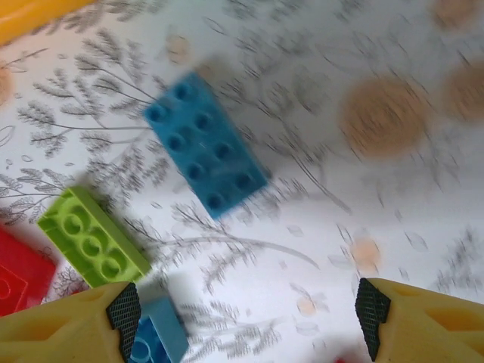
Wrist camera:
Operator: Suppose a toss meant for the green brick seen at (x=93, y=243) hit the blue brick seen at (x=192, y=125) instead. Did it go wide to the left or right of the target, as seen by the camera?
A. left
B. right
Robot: B.
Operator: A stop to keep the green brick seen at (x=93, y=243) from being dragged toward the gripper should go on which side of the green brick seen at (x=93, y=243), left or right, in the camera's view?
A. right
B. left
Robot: A.
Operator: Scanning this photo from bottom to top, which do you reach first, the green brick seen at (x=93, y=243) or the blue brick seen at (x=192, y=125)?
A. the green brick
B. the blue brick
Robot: A.
